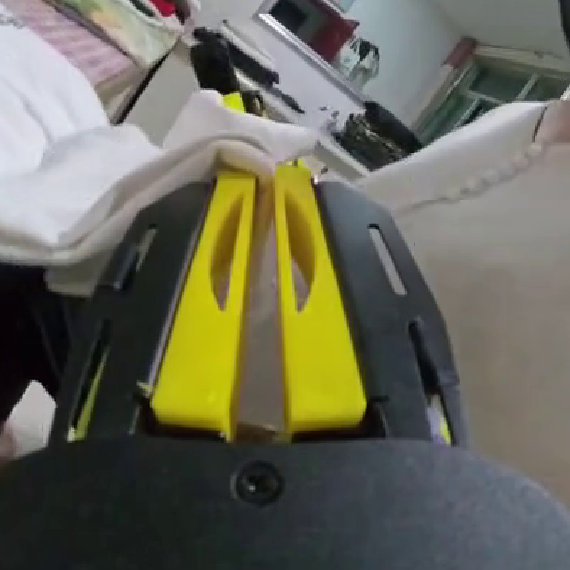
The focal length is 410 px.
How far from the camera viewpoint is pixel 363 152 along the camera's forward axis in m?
1.623

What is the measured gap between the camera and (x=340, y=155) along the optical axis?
4.982 ft

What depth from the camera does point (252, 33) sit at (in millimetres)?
1463

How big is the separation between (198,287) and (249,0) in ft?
5.683

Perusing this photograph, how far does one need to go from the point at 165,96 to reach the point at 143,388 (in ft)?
4.781

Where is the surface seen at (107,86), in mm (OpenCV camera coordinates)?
(-245, -257, 474)

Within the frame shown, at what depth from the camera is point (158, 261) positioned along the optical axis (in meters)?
0.088

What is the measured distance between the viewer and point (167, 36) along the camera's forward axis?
2.948 feet

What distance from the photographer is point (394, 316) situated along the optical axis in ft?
0.270

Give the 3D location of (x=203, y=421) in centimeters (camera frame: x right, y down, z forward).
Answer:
(-1.4, 2.4, 6.9)

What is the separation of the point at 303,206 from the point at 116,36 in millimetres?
623

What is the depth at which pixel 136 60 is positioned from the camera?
1.874ft

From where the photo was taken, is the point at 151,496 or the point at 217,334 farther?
the point at 217,334

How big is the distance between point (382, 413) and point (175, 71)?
1457 mm

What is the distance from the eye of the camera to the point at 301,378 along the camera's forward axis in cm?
7.4

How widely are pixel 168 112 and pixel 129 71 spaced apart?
0.858m

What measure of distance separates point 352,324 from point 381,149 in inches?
65.69

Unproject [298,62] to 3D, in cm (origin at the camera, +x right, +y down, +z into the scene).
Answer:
(6.3, -94.3, 157.1)

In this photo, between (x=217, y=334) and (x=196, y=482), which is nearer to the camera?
(x=196, y=482)

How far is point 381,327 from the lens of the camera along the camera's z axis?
0.264 feet

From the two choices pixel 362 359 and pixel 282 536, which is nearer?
pixel 282 536
